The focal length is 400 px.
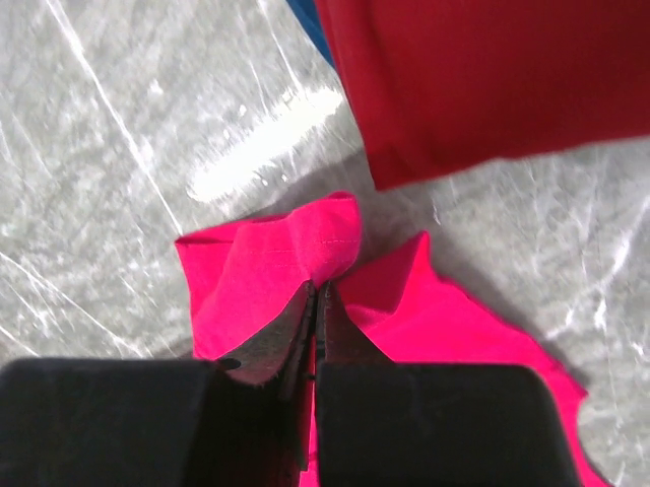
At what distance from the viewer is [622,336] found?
0.23 m

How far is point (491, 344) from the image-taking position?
0.25 meters

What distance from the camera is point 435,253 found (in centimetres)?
23.4

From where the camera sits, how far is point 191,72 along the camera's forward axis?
21.5cm

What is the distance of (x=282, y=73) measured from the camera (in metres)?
0.20

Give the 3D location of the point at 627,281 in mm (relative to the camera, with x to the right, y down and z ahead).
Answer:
(161, 22, 216)

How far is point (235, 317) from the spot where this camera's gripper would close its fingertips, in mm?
60

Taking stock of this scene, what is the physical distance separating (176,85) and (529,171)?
7.67 inches

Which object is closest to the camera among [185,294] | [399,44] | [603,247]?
[399,44]

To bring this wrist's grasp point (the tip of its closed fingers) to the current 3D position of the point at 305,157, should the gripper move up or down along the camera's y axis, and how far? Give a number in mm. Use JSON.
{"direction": "up", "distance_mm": 65}

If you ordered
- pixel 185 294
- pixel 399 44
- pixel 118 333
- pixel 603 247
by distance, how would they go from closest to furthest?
pixel 399 44
pixel 603 247
pixel 185 294
pixel 118 333

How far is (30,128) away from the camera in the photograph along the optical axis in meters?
0.26

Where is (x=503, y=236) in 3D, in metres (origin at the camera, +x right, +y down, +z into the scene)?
(0.094, -0.003, 0.220)

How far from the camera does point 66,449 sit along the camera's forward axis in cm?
3.0

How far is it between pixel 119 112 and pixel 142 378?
0.819 ft

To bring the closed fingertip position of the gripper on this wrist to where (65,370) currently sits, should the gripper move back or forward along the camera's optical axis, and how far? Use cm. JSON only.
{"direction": "back", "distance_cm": 11.6}

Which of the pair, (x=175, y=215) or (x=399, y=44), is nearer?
(x=399, y=44)

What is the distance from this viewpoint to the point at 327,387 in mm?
32

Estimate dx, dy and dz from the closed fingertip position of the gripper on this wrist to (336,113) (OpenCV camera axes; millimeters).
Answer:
(7, -86, 59)

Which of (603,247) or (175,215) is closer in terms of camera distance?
(603,247)

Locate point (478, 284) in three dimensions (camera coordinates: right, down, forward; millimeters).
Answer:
(87, 26, 238)

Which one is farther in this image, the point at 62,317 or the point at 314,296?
the point at 62,317

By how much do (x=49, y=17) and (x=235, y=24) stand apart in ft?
0.36

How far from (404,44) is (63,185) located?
0.25 meters

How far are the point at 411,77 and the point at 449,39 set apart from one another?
0.065ft

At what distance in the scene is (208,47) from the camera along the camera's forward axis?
0.21m

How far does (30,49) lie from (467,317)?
305 mm
